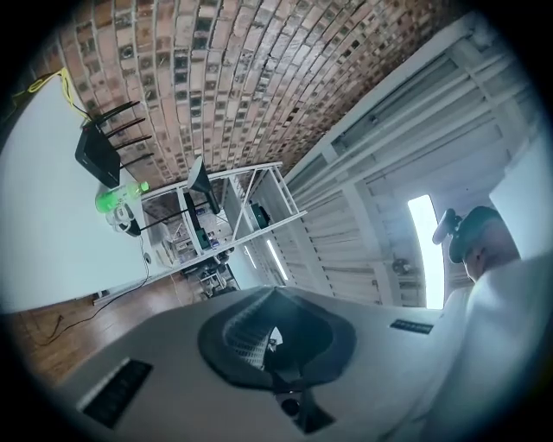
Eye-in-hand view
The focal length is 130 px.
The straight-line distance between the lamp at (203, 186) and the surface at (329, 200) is 2.2 meters.
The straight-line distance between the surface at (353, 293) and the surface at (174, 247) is 3.4 meters.
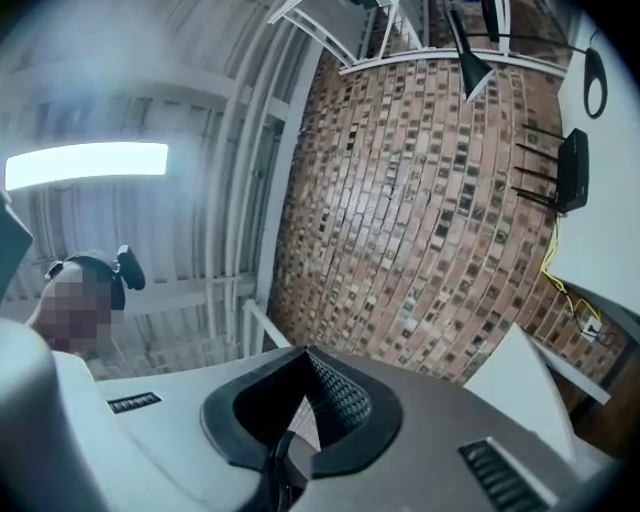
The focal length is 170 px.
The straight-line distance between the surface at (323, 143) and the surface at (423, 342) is 1.4 meters.
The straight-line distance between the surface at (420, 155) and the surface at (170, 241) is 2.2 meters.
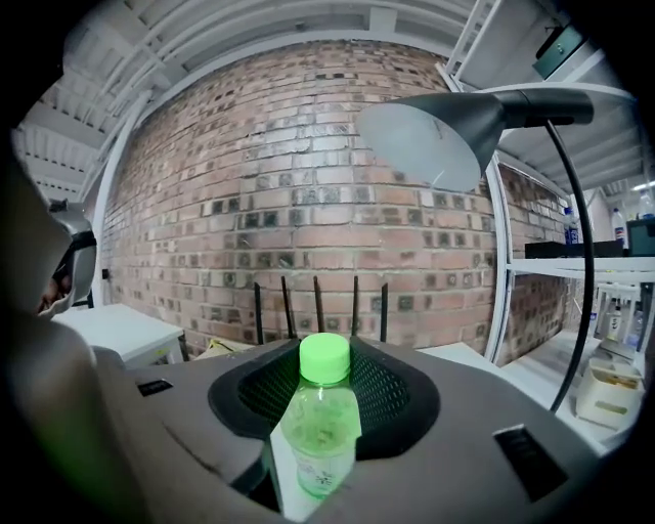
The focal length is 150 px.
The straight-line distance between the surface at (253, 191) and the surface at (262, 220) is 0.1 meters.
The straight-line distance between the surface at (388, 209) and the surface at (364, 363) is 0.4 meters.
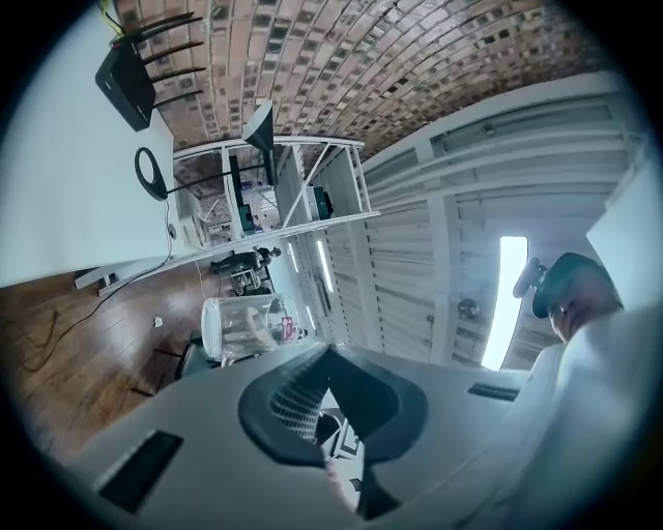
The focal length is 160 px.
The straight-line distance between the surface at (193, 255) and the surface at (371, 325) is 3.6 meters.
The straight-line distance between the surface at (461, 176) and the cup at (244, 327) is 2.2 meters.
